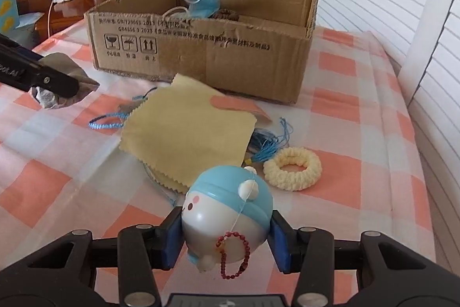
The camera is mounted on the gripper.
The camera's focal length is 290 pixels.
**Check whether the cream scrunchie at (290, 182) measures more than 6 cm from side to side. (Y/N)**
N

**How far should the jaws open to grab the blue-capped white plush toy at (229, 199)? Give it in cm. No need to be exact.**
About 4 cm across.

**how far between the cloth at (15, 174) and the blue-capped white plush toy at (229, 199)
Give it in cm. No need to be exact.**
20 cm

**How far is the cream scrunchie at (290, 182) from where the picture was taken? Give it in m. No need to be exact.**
It's about 0.21 m away.

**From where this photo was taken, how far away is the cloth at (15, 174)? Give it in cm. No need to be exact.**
20 cm.

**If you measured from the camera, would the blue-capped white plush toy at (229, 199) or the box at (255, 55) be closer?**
The blue-capped white plush toy is closer to the camera.

